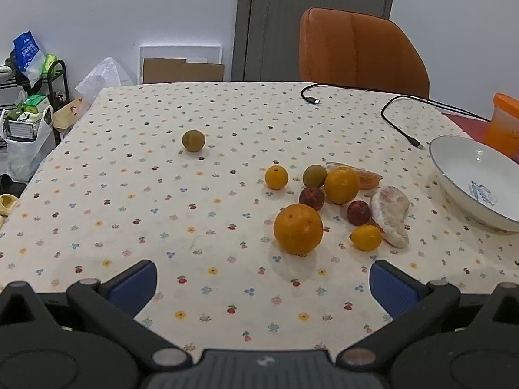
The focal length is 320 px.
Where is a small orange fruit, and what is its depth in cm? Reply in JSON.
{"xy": [298, 228], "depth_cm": 25.7}
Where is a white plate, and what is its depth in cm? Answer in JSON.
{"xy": [484, 181], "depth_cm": 40.3}
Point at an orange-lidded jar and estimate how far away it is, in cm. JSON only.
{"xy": [513, 116], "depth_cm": 46.4}
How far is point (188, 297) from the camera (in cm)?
22.5
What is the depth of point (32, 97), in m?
1.330
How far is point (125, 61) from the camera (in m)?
1.593
